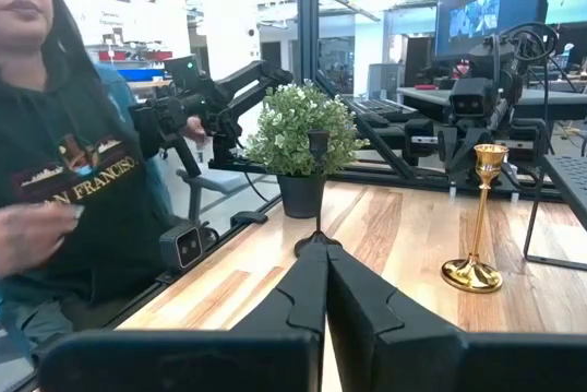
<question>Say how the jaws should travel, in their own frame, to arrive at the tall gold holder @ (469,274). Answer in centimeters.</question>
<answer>right 19.4, down 16.6 and forward 25.3</answer>
